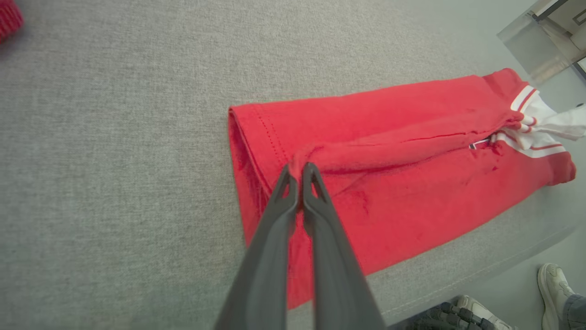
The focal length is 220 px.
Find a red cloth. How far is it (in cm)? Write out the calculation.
Pixel: (418, 187)
Opposite edges: (393, 86), (416, 254)
Apparent size = √((416 - 393)² + (254 - 86)²) = 170 px
Physical size ≈ 14.4 cm
Distance from the camera = focal length × physical size / apparent size = 220 × 14.4 / 170 = 18.6 cm
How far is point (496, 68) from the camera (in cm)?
35.8
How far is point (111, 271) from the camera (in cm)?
10.4
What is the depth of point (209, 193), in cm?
12.9
